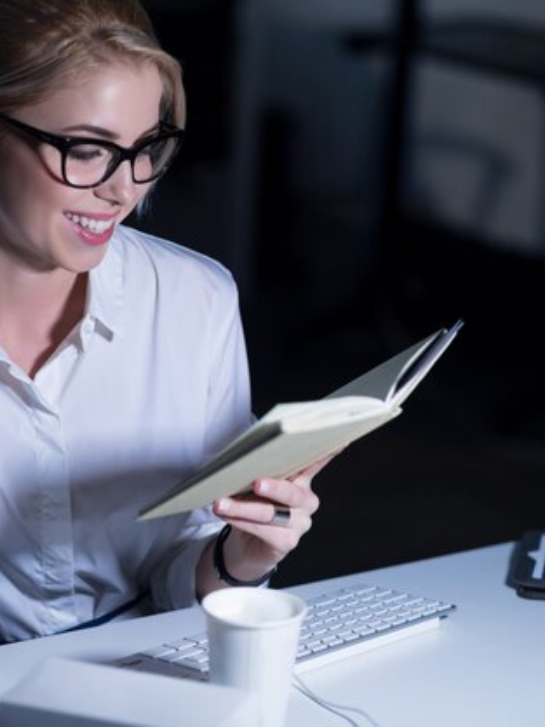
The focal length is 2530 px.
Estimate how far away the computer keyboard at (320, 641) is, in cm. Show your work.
Edge pixels: (117, 662), (455, 606)
Real span ≈ 29.1 cm
Span in the image = √((455 − 117)² + (662 − 606)²) = 343 px
Distance = focal length × real span / span in the image = 2530 × 29.1 / 343 = 214.6 cm
